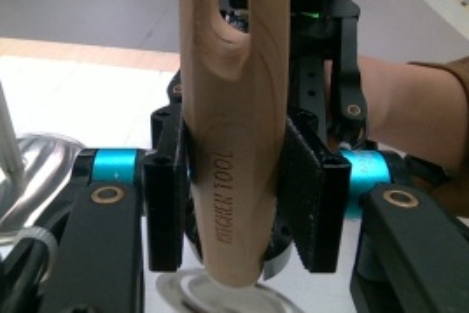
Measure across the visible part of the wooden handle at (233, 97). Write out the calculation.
Actual span ≈ 2.3 cm
Edge pixels: (184, 97), (286, 97)
Span in the image = 286 - 184 = 102 px
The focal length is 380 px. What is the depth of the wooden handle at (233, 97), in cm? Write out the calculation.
Depth = focal length * actual span / span in the image = 380 * 2.3 / 102 = 8.6 cm
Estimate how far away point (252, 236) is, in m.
0.102
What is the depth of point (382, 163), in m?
0.080
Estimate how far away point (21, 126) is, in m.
0.433
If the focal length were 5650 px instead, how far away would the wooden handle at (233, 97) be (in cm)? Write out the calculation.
Depth = focal length * actual span / span in the image = 5650 * 2.3 / 102 = 127.4 cm
